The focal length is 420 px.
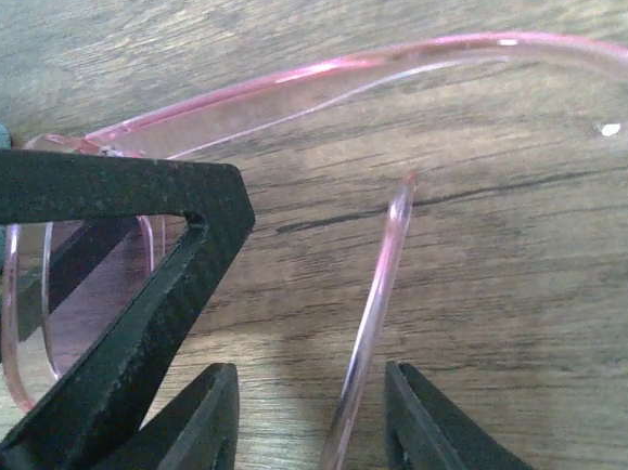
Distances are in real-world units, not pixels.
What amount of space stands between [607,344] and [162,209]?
9.2 cm

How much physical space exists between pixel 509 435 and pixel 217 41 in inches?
5.50

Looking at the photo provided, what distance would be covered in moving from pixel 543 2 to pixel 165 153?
0.116 metres

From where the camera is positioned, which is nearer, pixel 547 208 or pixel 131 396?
pixel 131 396

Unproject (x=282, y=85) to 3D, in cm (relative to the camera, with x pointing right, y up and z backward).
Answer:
(-1.0, 4.5, -12.8)

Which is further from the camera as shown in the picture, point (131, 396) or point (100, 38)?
point (100, 38)

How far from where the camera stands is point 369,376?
0.336 ft

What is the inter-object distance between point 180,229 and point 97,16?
4.03 inches

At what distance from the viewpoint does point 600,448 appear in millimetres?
84

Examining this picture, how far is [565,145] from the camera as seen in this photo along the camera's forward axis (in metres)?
0.098

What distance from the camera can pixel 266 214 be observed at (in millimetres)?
121

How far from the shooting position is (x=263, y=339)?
0.114 meters

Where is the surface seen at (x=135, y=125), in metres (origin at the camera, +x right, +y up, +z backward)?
(-0.063, 0.038, -0.146)

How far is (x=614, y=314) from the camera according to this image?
8.8cm

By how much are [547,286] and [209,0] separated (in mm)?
138

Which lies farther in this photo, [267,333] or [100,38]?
[100,38]

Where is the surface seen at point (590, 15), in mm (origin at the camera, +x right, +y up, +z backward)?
(66, 52, -101)

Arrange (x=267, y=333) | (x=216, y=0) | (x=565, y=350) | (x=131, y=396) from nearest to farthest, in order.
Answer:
(x=131, y=396)
(x=565, y=350)
(x=267, y=333)
(x=216, y=0)

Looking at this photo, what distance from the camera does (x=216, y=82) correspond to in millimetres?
137

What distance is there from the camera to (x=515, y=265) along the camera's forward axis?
0.315ft

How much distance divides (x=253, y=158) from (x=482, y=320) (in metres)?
0.076

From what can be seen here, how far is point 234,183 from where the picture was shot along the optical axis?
3.45 inches

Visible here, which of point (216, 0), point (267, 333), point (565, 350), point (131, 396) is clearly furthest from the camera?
point (216, 0)
